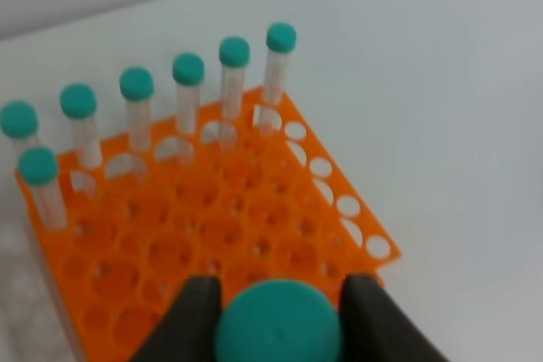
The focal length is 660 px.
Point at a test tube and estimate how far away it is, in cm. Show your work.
Pixel: (278, 343)
Edge pixels: (213, 349), (342, 349)
Span in pixels = 342 - 213 = 129 px
True span: about 2.0 cm
Depth = focal length * true span / span in pixels = 660 * 2.0 / 129 = 10.2 cm
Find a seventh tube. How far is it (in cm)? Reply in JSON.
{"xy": [39, 184], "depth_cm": 35.9}
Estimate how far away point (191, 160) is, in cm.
46.7
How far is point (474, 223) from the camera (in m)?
0.514
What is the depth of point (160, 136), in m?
0.464
